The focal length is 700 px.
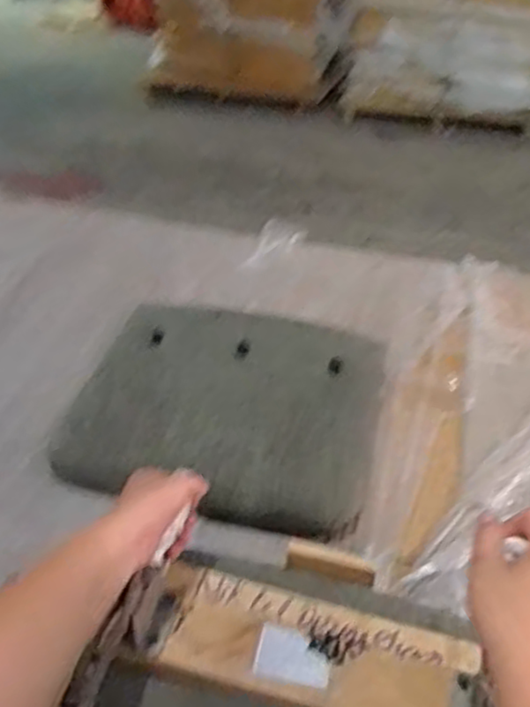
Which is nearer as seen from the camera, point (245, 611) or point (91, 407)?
point (245, 611)

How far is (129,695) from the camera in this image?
2.283 ft

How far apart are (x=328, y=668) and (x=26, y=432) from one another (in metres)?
0.595

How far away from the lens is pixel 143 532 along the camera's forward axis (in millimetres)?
648

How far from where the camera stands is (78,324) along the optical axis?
4.385 ft

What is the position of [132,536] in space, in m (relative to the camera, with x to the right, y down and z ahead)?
(-0.118, 0.161, 0.643)

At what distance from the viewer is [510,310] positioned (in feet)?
4.320

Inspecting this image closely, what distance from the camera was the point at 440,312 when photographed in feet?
4.283

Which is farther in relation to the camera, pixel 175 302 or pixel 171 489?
pixel 175 302

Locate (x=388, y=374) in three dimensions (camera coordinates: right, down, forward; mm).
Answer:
(199, 33, 1141)

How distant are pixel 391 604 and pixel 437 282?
737 millimetres

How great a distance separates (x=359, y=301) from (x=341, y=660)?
2.571 feet

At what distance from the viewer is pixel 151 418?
3.381 ft

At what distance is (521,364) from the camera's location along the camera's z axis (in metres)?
1.196

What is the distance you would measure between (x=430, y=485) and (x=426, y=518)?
5.4 cm

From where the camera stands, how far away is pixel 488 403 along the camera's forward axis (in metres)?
1.117

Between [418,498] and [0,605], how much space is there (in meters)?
0.596

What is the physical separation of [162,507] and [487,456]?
55.6 centimetres

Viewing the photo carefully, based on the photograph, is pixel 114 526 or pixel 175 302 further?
pixel 175 302

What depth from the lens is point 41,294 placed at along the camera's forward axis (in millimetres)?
1368

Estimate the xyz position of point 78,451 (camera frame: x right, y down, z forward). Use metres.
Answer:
(-0.266, 0.138, 1.022)

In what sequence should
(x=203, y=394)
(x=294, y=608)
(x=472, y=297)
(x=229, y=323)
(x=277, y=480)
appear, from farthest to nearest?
(x=472, y=297)
(x=229, y=323)
(x=203, y=394)
(x=277, y=480)
(x=294, y=608)

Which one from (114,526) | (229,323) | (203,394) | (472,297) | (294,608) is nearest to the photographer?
(114,526)
